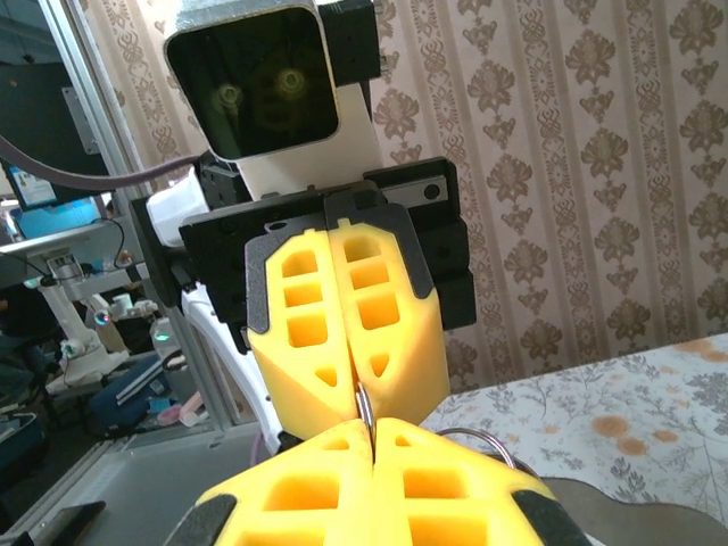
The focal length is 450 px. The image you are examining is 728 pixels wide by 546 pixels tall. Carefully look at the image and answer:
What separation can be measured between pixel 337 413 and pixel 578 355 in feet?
2.421

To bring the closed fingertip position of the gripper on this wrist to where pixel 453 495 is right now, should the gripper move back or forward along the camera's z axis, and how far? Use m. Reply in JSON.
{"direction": "back", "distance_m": 0.021}

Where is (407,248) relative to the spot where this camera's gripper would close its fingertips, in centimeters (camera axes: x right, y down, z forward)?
(1.0, -4.3, 3.5)

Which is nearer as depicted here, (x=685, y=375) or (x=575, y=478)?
(x=575, y=478)

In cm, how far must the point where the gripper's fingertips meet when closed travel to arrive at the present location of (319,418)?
1.7

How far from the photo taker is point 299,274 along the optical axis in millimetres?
134

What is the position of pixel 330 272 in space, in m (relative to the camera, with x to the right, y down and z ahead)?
(-0.010, 0.000, 0.125)

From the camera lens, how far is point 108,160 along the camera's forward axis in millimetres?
669

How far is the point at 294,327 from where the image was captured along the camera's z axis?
11.6 centimetres

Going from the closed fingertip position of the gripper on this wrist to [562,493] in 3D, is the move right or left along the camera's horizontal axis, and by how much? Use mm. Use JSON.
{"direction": "right", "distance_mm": 199}

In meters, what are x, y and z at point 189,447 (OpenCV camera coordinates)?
(-0.303, 0.298, 0.751)

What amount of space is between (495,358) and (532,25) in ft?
1.664

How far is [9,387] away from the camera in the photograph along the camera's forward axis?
2430 mm

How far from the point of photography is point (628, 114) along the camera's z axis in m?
0.637

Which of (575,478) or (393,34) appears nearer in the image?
(575,478)

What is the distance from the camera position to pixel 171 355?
2.904ft

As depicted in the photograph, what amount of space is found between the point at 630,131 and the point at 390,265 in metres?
0.673

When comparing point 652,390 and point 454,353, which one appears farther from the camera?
point 454,353

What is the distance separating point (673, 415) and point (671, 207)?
32.6 centimetres

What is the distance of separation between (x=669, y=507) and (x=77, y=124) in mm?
971

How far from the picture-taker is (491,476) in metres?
0.067

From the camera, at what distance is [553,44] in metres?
0.619

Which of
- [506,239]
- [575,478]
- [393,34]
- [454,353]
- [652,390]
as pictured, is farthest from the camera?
[454,353]

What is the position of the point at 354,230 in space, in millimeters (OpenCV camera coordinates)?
(-4, -13, 136)

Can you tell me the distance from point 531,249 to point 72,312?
1146mm

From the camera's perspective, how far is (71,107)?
746 mm

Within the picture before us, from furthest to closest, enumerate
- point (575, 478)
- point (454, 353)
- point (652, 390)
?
point (454, 353) > point (652, 390) > point (575, 478)
